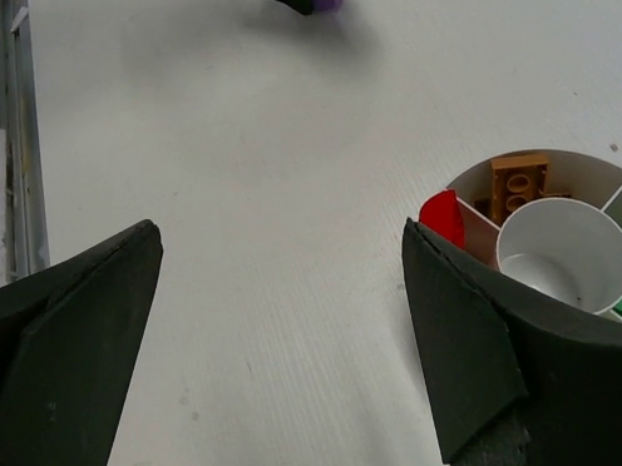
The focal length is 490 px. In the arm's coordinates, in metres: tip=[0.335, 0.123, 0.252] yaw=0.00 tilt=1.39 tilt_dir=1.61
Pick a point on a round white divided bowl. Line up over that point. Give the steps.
Round white divided bowl: at (558, 246)
Going straight down, the gripper lands at: (361, 355)
Offset right in the picture ≈ 0.127 m
Offset up in the picture ≈ 0.047 m
Picture right, in the arm's axes = (cos(yaw), sin(yaw)) = (cos(0.00), sin(0.00)) = (1.000, 0.000)
Picture up, in the arm's axes = (-sin(yaw), cos(yaw)) = (0.000, 1.000)
Move = offset right * picture right + offset up * picture up = 0.127 * (1.000, 0.000) + 0.047 * (0.000, 1.000) = (0.127, 0.047) m
Goal = tip + move = (0.335, 0.123) + (0.127, 0.047) = (0.462, 0.170) m
Distance to move = sqrt(0.127^2 + 0.047^2) = 0.135 m
Lined up before moving (within 0.02 m)? 0.135 >= 0.02, so no
